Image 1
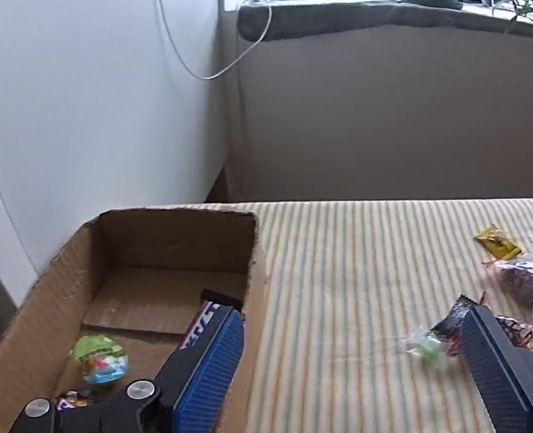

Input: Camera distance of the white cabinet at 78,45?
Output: 0.313m
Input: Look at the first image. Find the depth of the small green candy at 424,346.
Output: 0.252m
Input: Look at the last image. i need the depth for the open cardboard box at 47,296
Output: 0.267m
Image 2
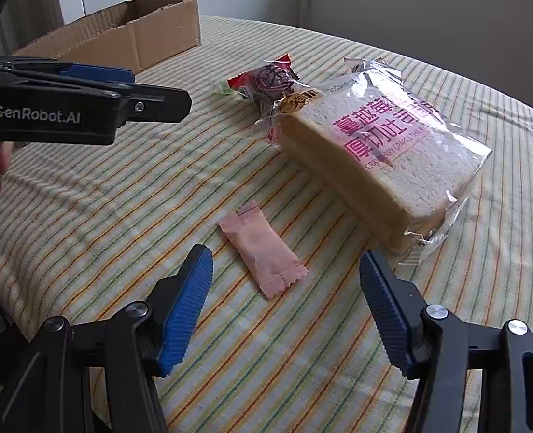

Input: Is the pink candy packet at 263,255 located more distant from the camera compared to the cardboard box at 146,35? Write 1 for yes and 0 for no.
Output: 0
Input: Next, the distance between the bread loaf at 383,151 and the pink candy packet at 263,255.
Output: 0.075m
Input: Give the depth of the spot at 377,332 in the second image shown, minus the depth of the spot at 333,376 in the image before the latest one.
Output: -0.133m
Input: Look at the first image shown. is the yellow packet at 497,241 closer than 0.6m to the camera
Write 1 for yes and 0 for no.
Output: 1
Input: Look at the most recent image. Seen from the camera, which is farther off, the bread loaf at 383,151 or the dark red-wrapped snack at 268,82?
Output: the dark red-wrapped snack
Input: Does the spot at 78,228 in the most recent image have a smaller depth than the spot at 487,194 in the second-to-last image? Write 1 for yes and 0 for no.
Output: 1
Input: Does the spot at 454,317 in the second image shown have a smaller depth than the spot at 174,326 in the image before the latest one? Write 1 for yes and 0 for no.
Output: 1
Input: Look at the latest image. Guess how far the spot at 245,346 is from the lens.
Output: 0.112m
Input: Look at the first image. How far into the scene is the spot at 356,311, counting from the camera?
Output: 0.292m
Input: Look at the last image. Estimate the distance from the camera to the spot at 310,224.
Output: 0.149m
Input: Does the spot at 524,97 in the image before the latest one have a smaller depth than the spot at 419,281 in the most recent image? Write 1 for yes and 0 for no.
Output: 0
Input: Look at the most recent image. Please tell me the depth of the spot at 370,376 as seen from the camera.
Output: 0.101m
